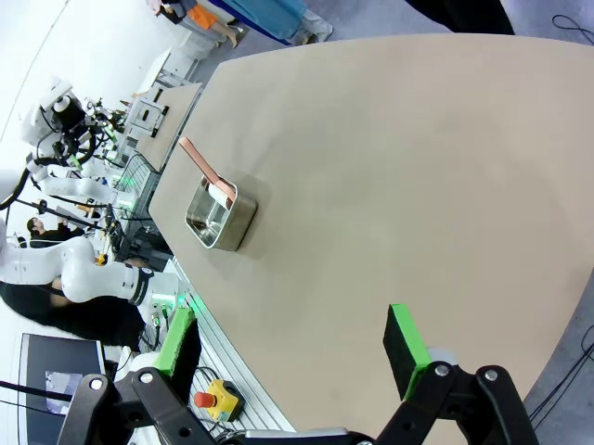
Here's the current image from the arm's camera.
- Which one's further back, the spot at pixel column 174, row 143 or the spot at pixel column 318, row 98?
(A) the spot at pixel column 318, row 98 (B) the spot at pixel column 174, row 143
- (B) the spot at pixel column 174, row 143
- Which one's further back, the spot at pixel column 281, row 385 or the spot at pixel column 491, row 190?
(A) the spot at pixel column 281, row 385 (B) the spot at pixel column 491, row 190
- (A) the spot at pixel column 281, row 385
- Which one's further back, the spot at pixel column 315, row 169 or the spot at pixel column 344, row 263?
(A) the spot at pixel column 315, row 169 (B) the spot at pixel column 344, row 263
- (A) the spot at pixel column 315, row 169
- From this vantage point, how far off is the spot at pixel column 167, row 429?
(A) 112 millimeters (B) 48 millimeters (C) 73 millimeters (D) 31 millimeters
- (C) 73 millimeters
